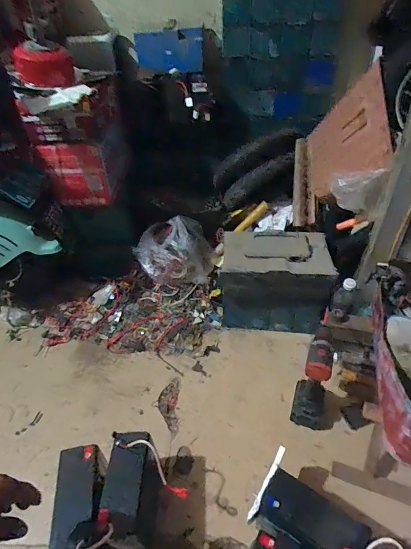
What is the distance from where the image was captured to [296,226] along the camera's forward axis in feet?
3.621

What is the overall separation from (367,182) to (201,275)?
61.7 cm

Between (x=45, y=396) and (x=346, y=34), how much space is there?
1.516 metres

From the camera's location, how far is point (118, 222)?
1.282 meters

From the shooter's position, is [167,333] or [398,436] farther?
[167,333]

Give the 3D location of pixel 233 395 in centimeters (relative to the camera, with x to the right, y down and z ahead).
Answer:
(8.0, 34.3, 96.0)

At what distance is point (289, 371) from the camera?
996 millimetres

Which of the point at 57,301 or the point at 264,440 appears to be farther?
the point at 57,301

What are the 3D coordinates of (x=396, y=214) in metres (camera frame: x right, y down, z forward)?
(0.466, -0.147, 0.826)

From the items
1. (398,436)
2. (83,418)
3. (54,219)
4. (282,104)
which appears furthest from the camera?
(282,104)

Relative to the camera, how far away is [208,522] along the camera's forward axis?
735 mm

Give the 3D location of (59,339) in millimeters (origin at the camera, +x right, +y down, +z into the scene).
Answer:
(-478, 214, 1113)

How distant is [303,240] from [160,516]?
78.9cm

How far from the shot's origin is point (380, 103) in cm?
85.2

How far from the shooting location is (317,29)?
3.793ft

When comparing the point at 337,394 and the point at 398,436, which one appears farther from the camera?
the point at 337,394

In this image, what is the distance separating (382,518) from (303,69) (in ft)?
4.484

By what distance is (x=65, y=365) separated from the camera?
1.048m

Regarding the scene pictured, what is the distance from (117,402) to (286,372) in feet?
1.622

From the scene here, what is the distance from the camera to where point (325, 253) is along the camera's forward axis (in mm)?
972

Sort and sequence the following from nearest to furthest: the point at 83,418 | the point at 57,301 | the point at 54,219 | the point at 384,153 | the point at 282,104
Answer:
1. the point at 384,153
2. the point at 83,418
3. the point at 54,219
4. the point at 57,301
5. the point at 282,104

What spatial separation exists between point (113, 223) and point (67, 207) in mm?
207

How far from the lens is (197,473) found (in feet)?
2.634
